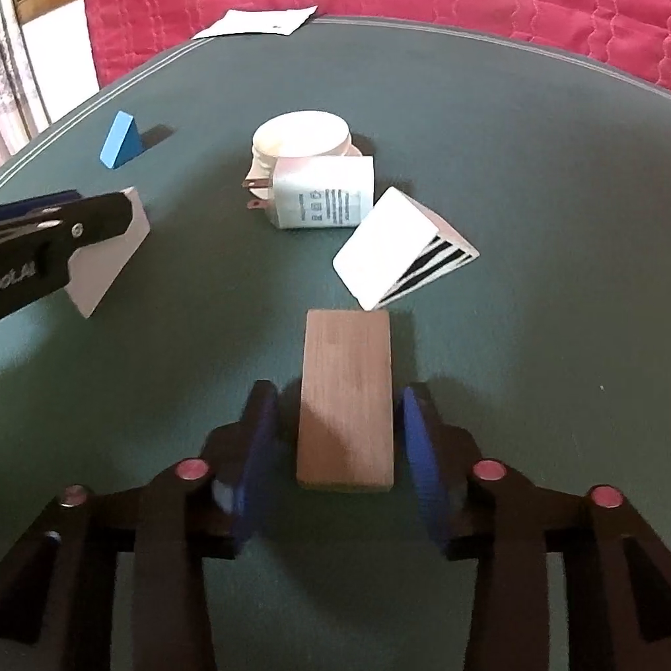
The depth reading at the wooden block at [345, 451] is 11 centimetres.
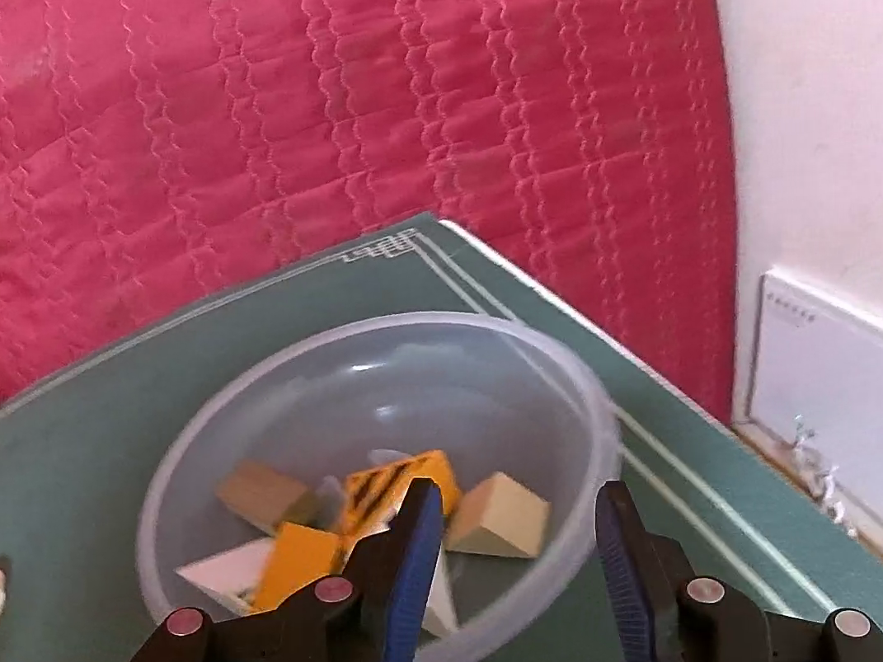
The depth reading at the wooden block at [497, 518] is 19 centimetres.
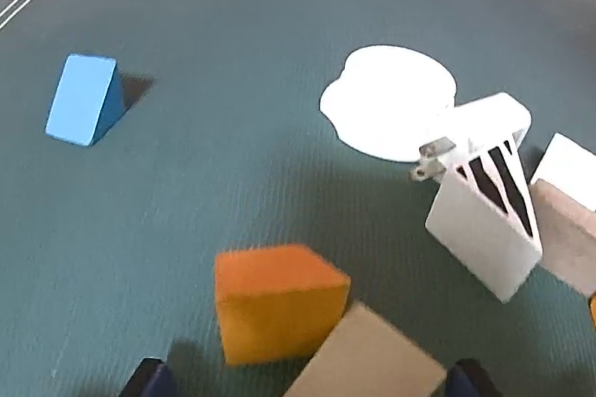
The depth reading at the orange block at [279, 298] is 11 centimetres.
